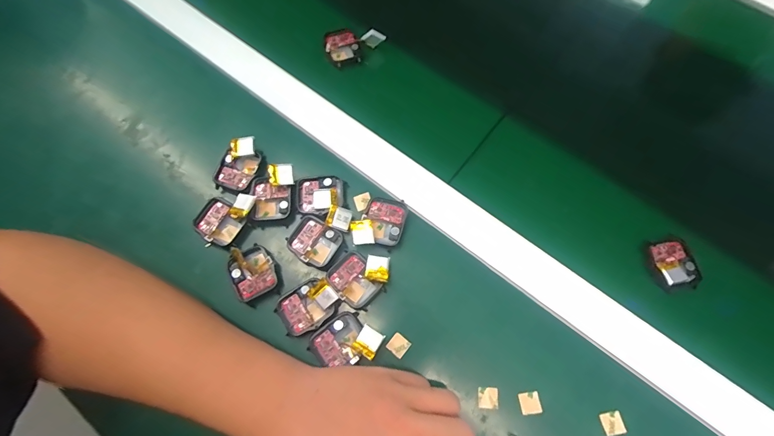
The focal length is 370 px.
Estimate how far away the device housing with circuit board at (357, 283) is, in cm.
31.3
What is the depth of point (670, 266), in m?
0.317
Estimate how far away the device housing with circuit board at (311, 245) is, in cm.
32.4
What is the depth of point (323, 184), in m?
0.335
